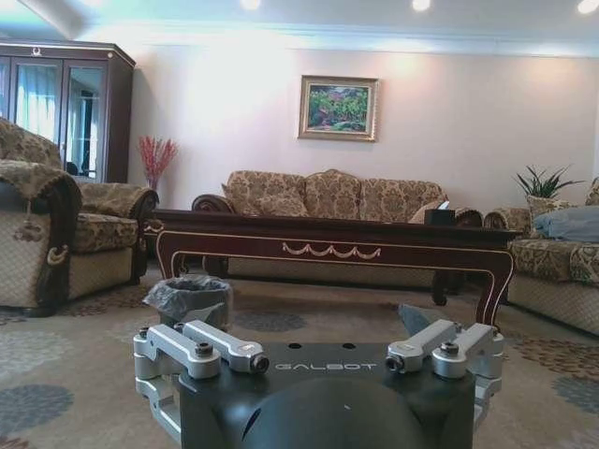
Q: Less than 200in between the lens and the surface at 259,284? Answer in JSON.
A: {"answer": true}
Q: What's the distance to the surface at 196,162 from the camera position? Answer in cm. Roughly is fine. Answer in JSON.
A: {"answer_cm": 394}
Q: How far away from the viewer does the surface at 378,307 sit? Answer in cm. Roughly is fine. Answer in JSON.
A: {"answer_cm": 223}
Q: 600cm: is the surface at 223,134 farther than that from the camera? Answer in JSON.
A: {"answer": false}
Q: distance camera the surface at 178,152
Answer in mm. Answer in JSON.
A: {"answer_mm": 3948}
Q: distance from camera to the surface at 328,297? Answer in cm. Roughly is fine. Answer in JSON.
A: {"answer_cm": 244}
